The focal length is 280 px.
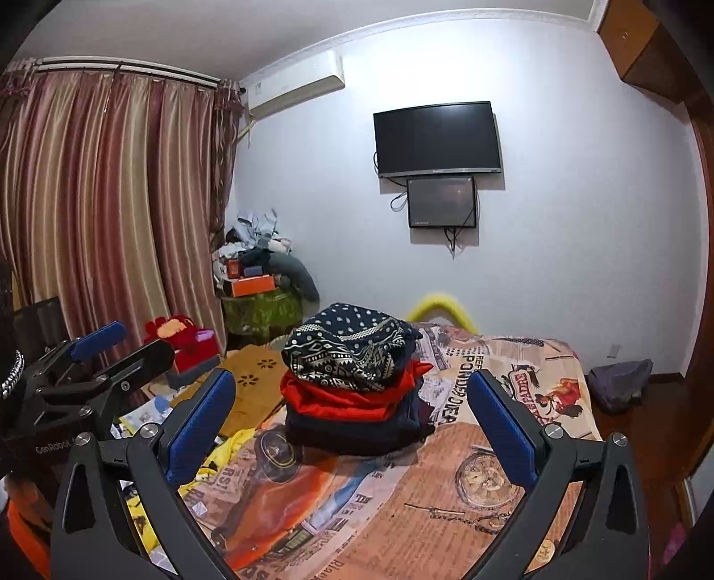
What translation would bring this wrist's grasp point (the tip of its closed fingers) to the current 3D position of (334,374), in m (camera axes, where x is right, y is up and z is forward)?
(-0.024, -0.094, 0.319)

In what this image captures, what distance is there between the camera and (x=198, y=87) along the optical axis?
150.7cm

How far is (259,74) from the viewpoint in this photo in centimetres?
164.3

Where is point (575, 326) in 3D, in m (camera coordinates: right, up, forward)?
(1.336, -0.172, 1.200)

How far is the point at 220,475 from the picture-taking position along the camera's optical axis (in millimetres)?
445

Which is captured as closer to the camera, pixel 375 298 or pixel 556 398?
pixel 556 398

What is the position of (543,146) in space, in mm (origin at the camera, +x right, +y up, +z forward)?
(1070, 826, 1052)

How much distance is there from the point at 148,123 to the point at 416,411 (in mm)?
2187

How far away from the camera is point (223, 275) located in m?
1.746

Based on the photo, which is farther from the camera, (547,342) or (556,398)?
(547,342)

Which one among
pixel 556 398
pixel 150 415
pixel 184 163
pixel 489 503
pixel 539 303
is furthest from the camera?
pixel 184 163

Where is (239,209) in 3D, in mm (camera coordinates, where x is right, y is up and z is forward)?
(-902, 728, 2097)

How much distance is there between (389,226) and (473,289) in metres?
0.622

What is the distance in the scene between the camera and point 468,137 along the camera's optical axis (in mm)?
1201

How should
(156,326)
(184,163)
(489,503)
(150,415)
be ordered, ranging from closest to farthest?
(489,503), (150,415), (156,326), (184,163)

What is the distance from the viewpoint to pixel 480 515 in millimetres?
297

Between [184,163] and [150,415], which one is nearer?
[150,415]

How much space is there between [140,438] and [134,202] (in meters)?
1.844

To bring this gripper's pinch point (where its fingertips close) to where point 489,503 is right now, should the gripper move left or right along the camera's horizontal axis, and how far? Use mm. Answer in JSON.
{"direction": "right", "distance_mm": 235}

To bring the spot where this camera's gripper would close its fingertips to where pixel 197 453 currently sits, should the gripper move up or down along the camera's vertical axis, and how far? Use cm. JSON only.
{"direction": "down", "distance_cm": 1.9}

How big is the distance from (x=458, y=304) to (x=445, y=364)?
2.719 feet

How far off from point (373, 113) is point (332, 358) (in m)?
1.621

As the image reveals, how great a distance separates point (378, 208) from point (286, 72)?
4.240 ft

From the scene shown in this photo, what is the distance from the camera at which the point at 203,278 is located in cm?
169.4

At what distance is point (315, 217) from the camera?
182.6cm

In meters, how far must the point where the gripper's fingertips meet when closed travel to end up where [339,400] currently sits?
0.322

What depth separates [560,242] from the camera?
1.156 meters
